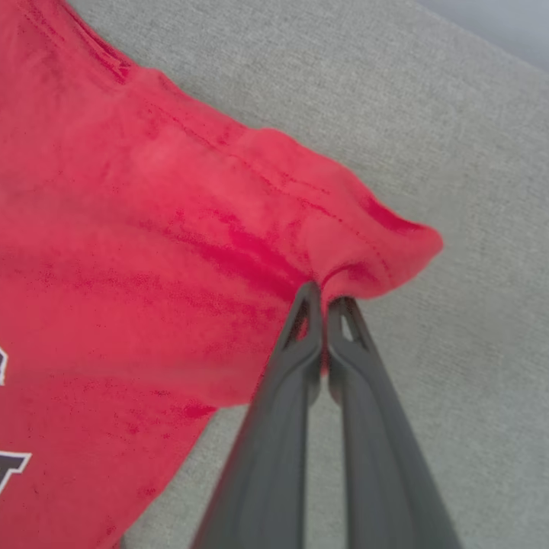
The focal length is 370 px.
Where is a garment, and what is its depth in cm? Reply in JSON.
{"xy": [23, 191], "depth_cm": 17.7}
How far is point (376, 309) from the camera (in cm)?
20.8
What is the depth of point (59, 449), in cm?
18.6
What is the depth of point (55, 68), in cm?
18.3
